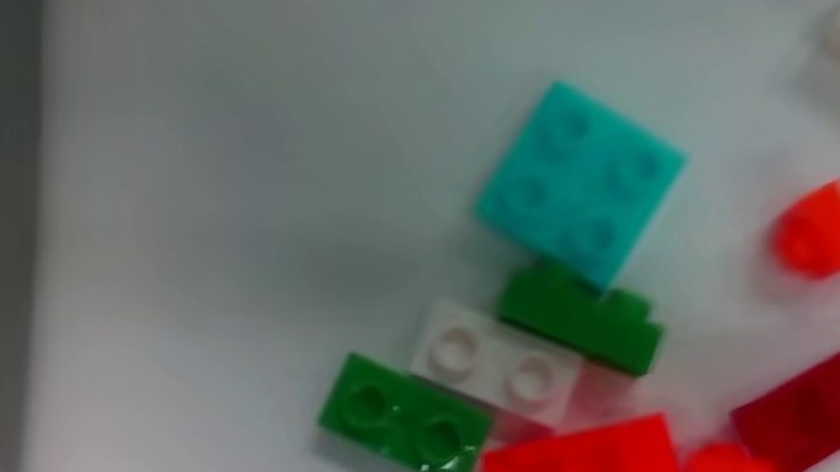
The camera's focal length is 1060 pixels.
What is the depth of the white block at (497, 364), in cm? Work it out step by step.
Actual span ≈ 3.0 cm
Edge pixels: (423, 334), (570, 394)
Span in pixels = sqrt((570 - 423)^2 + (394 - 334)^2) = 159 px
Depth = focal length * actual span / span in pixels = 1060 * 3.0 / 159 = 20.0 cm
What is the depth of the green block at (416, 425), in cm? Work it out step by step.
Actual span ≈ 3.0 cm
Edge pixels: (333, 387), (478, 454)
Span in pixels = sqrt((478 - 333)^2 + (454 - 387)^2) = 160 px
Depth = focal length * actual span / span in pixels = 1060 * 3.0 / 160 = 19.9 cm
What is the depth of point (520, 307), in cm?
19.5
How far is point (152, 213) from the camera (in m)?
0.212
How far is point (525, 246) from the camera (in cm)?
20.9
